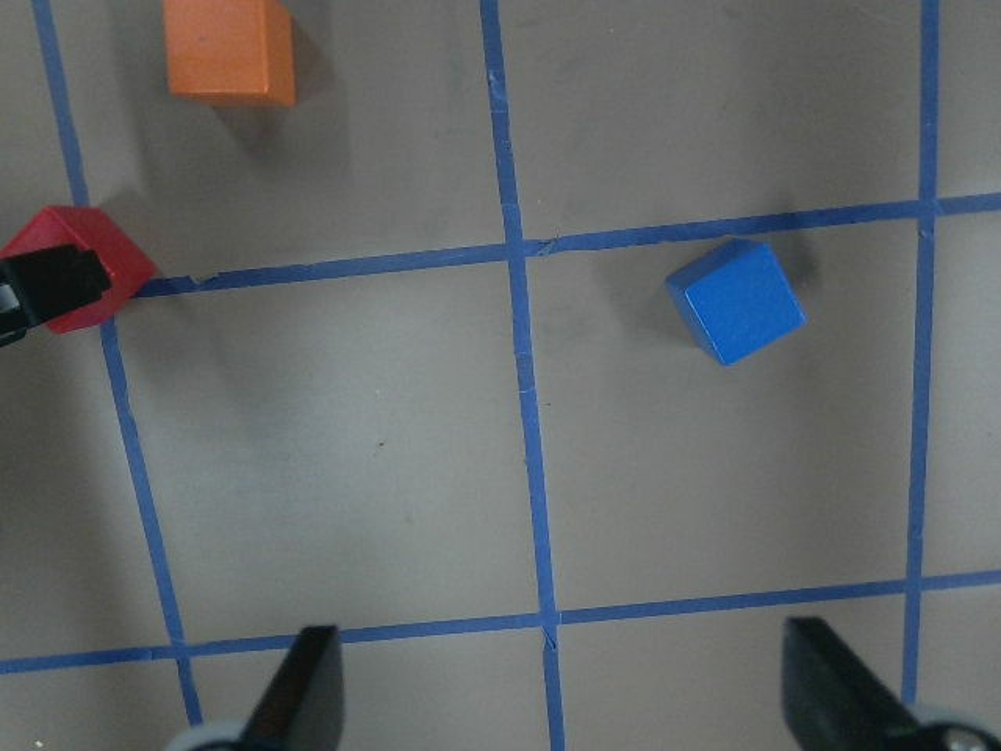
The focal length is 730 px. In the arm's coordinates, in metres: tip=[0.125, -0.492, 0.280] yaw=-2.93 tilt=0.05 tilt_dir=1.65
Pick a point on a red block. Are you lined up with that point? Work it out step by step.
Red block: at (57, 226)
Going straight down, the gripper lands at: (527, 394)
Gap right in the picture ≈ -0.240 m
Gap up in the picture ≈ 0.105 m
Picture right, in the arm's axes = (cos(yaw), sin(yaw)) = (cos(-2.93), sin(-2.93)) = (-0.978, -0.210)
Picture up, in the arm's axes = (-sin(yaw), cos(yaw)) = (0.210, -0.978)
Move = gap right · picture right + gap up · picture up = -0.240 · (-0.978, -0.210) + 0.105 · (0.210, -0.978) = (0.257, -0.052) m
Target = tip + move = (0.125, -0.492) + (0.257, -0.052) = (0.382, -0.544) m
Distance to move = √(0.257² + (-0.052)²) = 0.262 m
Lined up (within 0.02 m)? 0.262 ≥ 0.02, so no
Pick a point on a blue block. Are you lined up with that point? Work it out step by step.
Blue block: at (735, 298)
Going straight down, the gripper lands at: (527, 394)
Gap right in the picture ≈ 0.108 m
Gap up in the picture ≈ 0.059 m
Picture right, in the arm's axes = (cos(yaw), sin(yaw)) = (cos(-2.93), sin(-2.93)) = (-0.978, -0.210)
Picture up, in the arm's axes = (-sin(yaw), cos(yaw)) = (0.210, -0.978)
Move = gap right · picture right + gap up · picture up = 0.108 · (-0.978, -0.210) + 0.059 · (0.210, -0.978) = (-0.093, -0.080) m
Target = tip + move = (0.125, -0.492) + (-0.093, -0.080) = (0.032, -0.572) m
Distance to move = √((-0.093)² + (-0.080)²) = 0.123 m
Lined up (within 0.02 m)? 0.123 ≥ 0.02, so no
